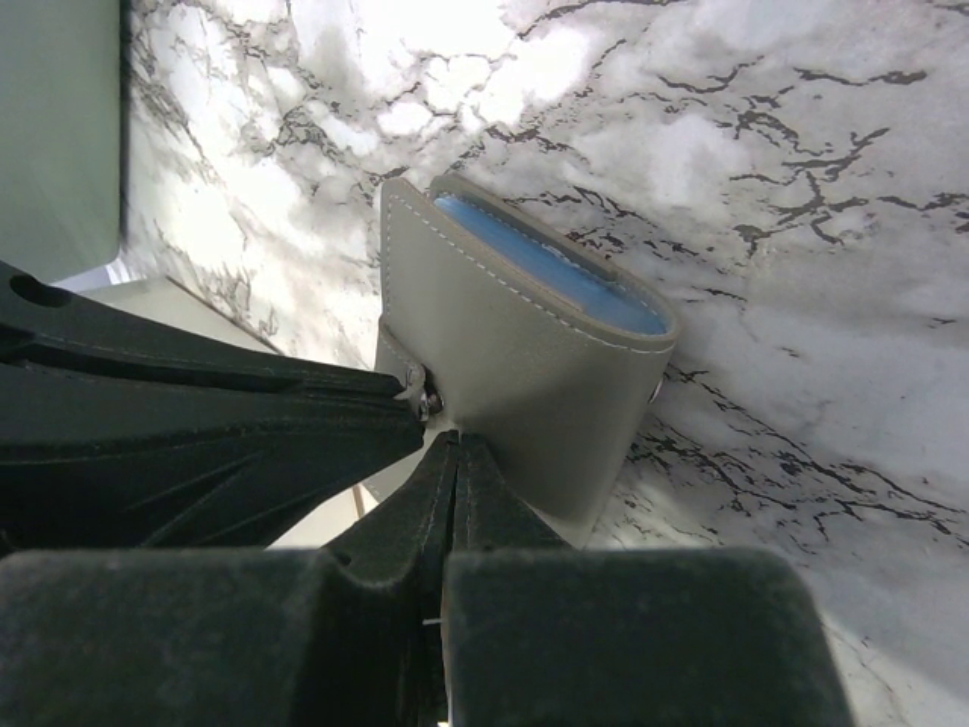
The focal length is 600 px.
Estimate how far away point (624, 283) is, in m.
0.122
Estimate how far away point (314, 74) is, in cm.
18.3
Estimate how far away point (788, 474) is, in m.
0.112
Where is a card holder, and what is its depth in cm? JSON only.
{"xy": [542, 347], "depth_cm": 11.6}
